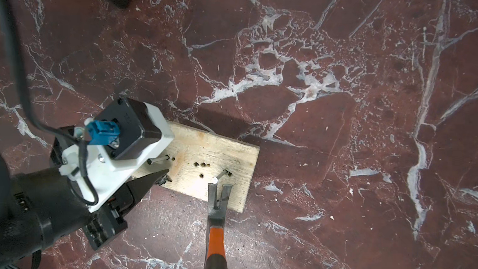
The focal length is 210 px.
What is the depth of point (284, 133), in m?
0.283
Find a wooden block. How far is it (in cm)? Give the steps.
Location: (199, 147)
Opposite edges: (187, 194), (208, 132)
Apparent size = sqrt((208 - 187)^2 + (194 - 132)^2) = 65 px
Real size: about 7.9 cm
Distance from the camera = focal length * real size / apparent size = 210 * 7.9 / 65 = 25.5 cm
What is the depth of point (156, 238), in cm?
33.8
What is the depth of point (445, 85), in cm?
24.3
